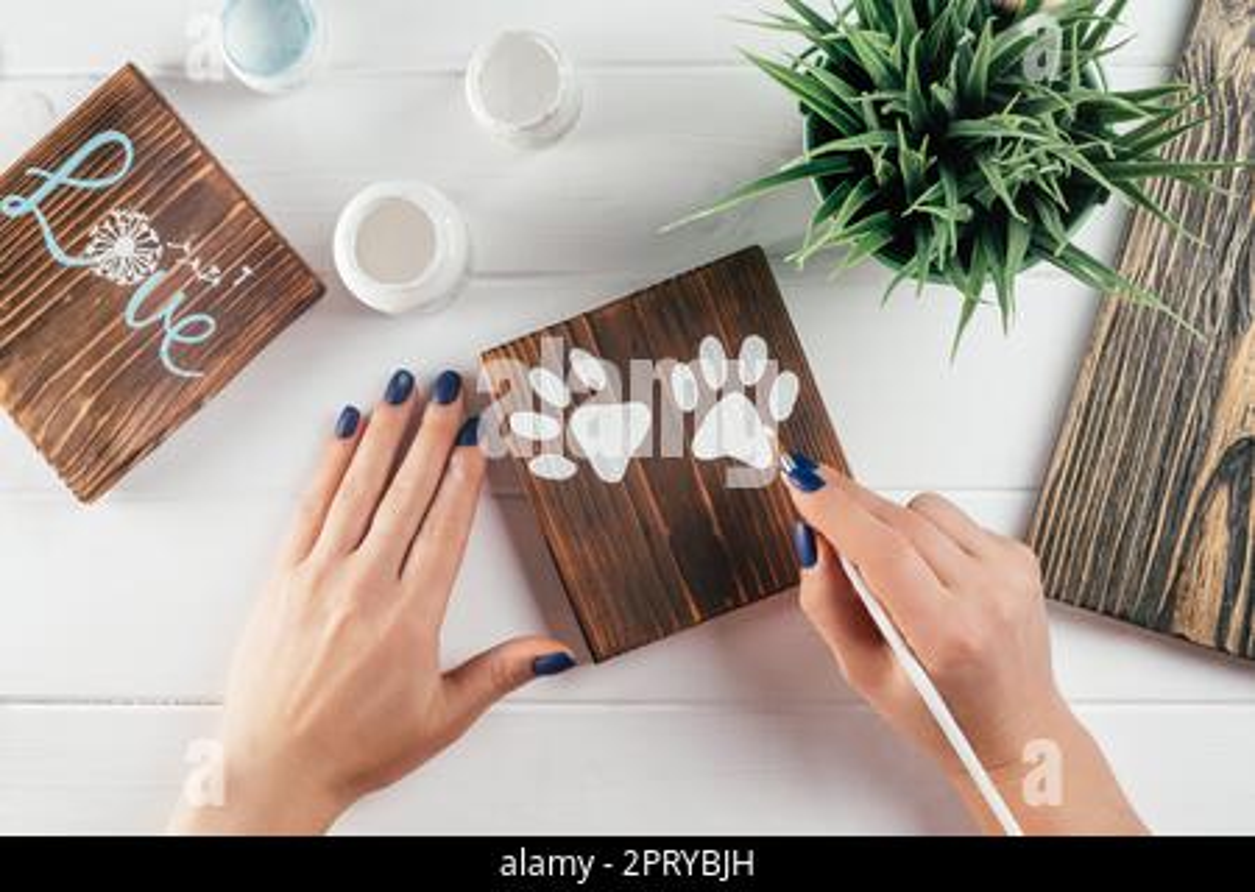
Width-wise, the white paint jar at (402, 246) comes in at 51 mm.
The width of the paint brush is 6 mm.
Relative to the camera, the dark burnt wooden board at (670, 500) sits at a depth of 682 mm.
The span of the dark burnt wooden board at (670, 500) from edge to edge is 137 mm.
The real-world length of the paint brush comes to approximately 161 mm.
